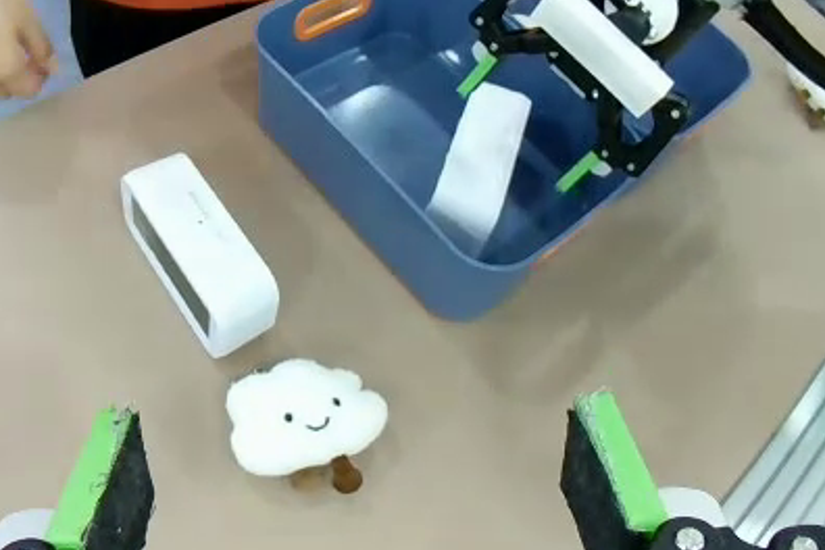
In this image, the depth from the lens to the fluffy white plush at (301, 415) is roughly 45.0 centimeters.
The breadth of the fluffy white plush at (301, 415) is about 6.8 centimeters.
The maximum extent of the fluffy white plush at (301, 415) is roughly 9.6 centimeters.
